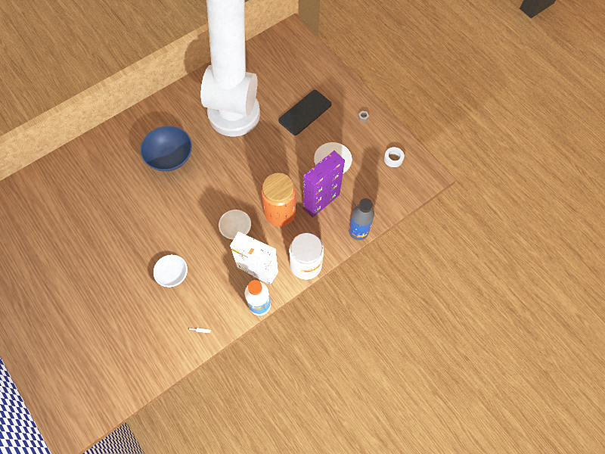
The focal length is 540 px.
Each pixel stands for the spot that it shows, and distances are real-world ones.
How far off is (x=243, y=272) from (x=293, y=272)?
4.88 inches

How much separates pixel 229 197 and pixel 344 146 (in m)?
0.336

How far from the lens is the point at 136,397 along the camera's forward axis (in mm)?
1190

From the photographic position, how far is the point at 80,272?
4.270ft

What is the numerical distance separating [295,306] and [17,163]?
1069 millimetres

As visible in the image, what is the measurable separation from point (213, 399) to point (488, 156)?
1492mm

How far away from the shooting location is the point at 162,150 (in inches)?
56.32

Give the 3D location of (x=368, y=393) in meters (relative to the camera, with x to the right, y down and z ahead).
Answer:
(0.236, 0.596, 1.916)

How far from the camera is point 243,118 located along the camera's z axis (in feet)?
4.706

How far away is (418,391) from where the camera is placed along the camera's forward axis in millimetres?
1920

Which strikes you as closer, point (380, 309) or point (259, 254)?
point (259, 254)

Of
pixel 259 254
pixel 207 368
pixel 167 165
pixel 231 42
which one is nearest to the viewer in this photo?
pixel 259 254

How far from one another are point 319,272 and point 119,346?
49.4cm

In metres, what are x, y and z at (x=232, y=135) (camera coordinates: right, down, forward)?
(-0.189, -0.246, 1.445)

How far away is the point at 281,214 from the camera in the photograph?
50.38 inches

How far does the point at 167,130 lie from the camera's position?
1.420 meters

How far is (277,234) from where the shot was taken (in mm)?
1344

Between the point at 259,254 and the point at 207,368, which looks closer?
the point at 259,254

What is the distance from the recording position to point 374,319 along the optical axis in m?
2.020

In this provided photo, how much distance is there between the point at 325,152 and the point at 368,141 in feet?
0.405

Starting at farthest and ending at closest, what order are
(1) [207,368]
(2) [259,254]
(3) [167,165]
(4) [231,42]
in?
(1) [207,368] → (3) [167,165] → (4) [231,42] → (2) [259,254]

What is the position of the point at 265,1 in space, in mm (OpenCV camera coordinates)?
(-103, -631, 1504)

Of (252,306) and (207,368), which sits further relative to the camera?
(207,368)
